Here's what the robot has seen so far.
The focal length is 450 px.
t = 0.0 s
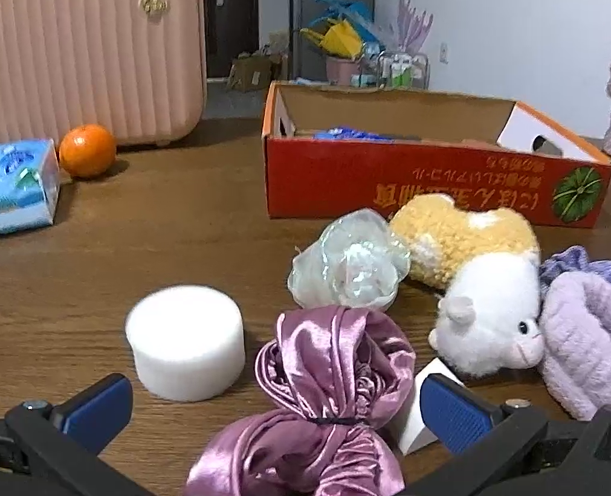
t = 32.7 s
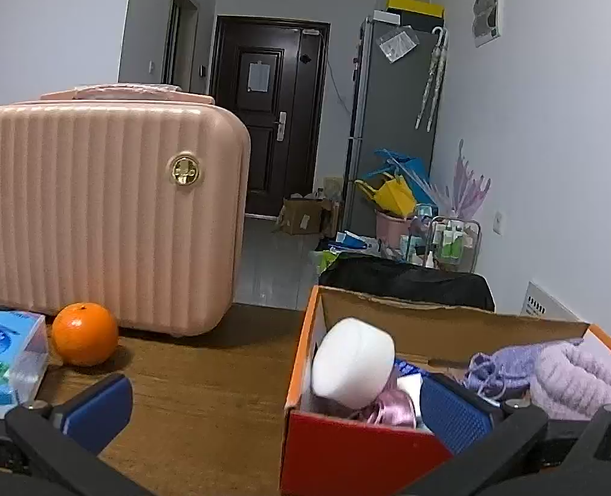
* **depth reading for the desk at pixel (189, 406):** 34.8 cm.
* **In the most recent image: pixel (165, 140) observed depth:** 39.2 cm.
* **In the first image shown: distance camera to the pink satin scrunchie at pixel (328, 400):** 17.2 cm.
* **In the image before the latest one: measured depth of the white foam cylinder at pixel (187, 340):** 20.8 cm.
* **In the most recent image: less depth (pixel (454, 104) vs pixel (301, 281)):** Pixel (454, 104).
